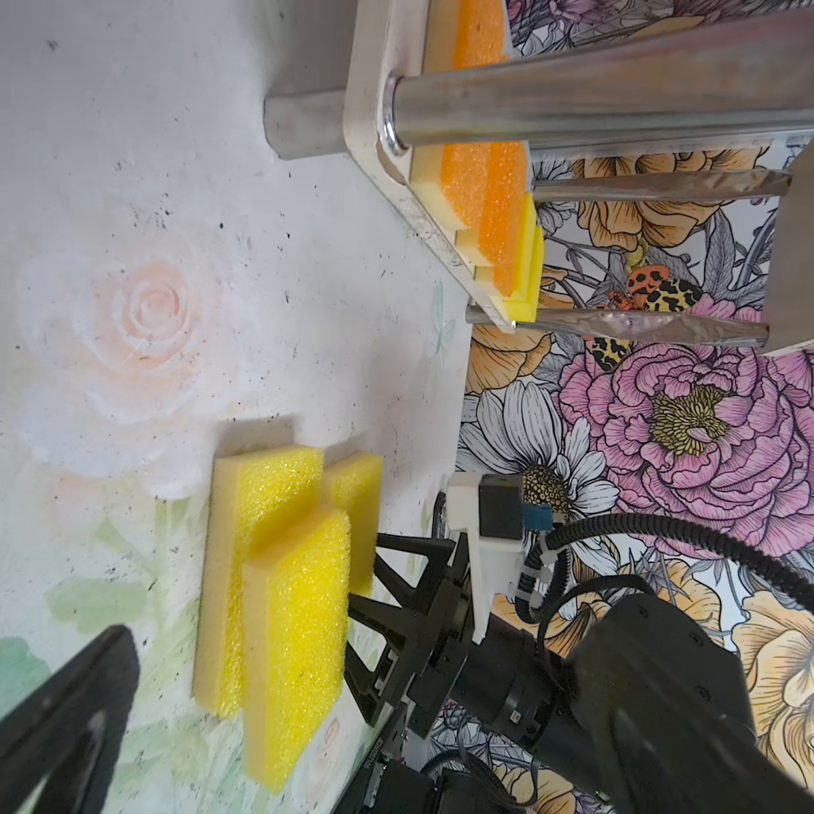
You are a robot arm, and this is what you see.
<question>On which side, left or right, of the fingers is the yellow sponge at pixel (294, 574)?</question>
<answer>left</answer>
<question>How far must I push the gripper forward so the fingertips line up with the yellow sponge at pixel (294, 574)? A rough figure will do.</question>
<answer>0.09m</answer>
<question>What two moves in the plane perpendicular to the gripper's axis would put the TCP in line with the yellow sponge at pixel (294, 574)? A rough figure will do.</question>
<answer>left by 0.03m and down by 0.08m</answer>
